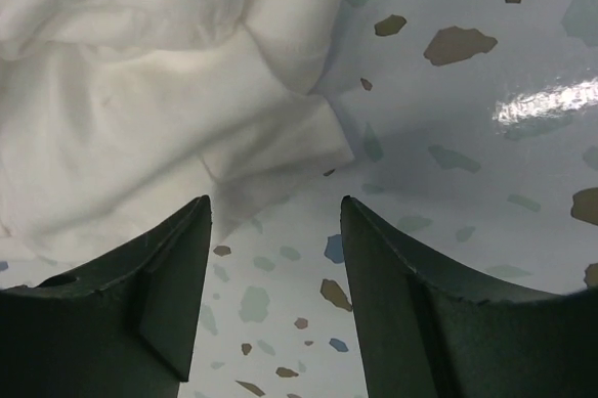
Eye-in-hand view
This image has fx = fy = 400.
In this image, the depth of the white t-shirt at pixel x=128, y=81 is roughly 5.9 inches.
